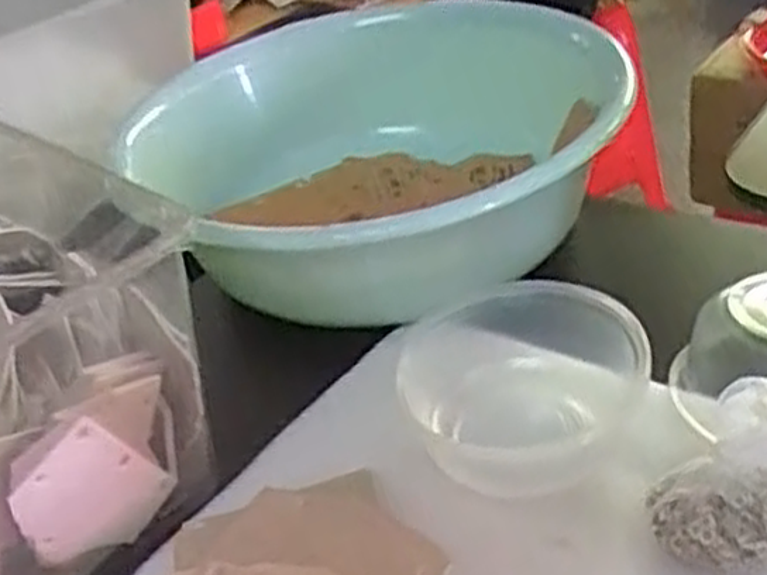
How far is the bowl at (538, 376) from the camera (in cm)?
46.0
